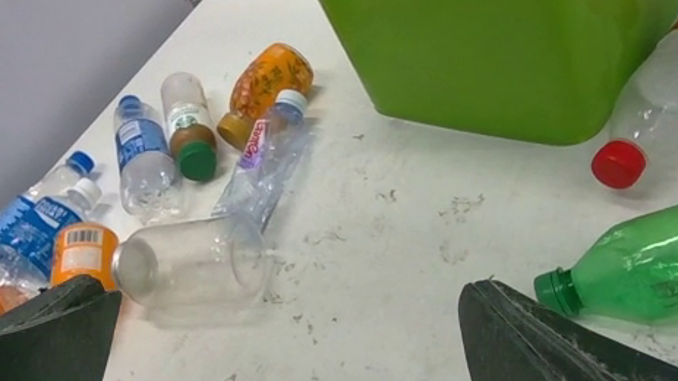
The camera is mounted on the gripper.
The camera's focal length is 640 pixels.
Taking depth into account, the blue label located at (139,137) and the red cap located at (618,163) are 48.1 centimetres apart.
The true width of the red cap located at (618,163) is 3.2 centimetres.
The depth at the red cap located at (618,163) is 42.6 centimetres.
